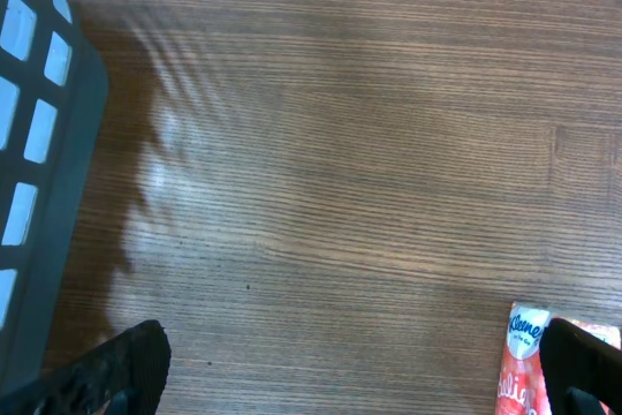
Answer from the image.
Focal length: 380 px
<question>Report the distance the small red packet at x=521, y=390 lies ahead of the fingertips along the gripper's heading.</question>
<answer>Looks like 0.049 m.</answer>
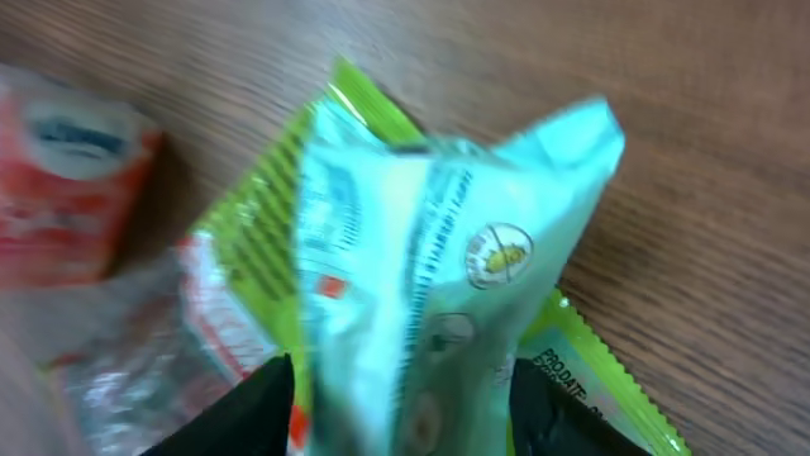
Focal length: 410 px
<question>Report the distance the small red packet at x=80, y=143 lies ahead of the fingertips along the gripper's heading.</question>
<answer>Looks like 0.064 m.</answer>
